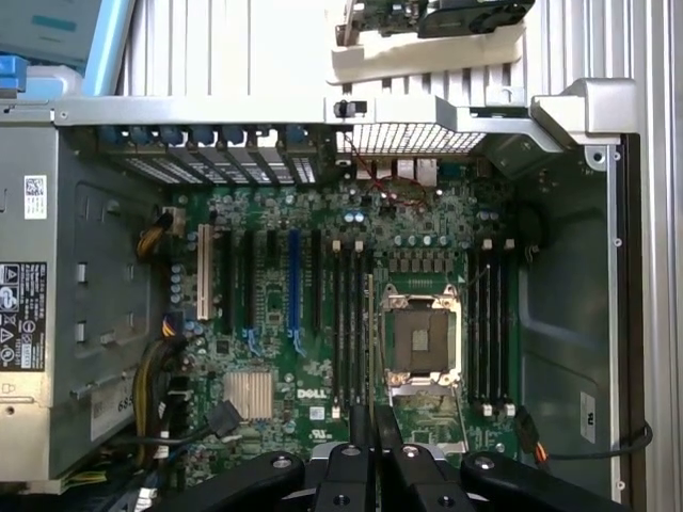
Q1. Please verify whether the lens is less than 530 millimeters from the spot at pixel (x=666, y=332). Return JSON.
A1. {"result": true}

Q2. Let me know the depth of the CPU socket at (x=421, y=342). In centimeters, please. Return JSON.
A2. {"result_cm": 38.8}

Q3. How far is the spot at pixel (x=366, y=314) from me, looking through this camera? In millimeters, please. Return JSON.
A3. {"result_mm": 389}

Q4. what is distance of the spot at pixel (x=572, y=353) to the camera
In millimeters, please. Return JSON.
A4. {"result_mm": 299}

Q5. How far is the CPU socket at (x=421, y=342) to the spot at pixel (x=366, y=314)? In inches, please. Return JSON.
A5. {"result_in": 2.2}

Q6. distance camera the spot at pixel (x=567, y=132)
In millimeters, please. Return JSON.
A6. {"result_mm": 246}

